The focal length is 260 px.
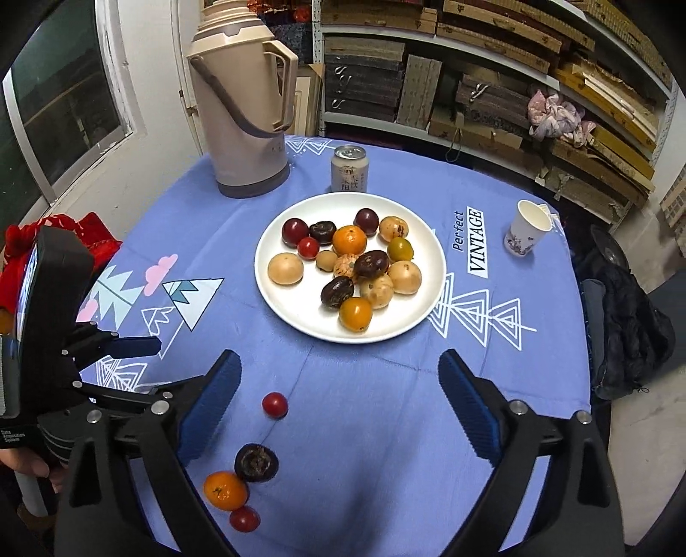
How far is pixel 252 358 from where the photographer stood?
0.295 metres

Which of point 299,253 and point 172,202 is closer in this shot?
point 299,253

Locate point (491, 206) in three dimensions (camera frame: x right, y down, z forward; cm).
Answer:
(31.5, -15.7, 46.5)

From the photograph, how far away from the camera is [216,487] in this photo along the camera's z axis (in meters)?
0.178

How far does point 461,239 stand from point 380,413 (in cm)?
30.9

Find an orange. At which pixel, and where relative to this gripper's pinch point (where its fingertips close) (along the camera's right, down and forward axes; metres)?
[225, 489], offset (-0.111, 0.164, 0.049)

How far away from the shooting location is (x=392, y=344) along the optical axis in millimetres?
308

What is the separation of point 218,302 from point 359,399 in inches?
8.88

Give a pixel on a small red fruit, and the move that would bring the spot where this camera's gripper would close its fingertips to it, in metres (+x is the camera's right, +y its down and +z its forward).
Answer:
[275, 404], offset (-0.067, 0.090, 0.118)

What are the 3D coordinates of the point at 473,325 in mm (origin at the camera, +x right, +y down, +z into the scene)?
(182, 59, 320)

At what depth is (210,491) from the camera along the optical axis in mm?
174

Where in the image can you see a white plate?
[429, 274]

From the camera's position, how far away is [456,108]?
39.42 inches

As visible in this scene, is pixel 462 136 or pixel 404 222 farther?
pixel 462 136

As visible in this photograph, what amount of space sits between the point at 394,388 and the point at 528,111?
4.231ft

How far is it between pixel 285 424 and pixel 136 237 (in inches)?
17.59

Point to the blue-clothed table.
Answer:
[365, 411]

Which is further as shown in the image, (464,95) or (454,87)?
(454,87)

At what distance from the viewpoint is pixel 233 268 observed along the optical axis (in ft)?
1.217

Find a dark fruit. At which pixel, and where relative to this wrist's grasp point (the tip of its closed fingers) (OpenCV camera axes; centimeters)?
(256, 462), offset (-8.4, 14.6, 8.2)

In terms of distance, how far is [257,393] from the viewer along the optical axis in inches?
10.68

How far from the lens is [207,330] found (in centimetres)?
31.3
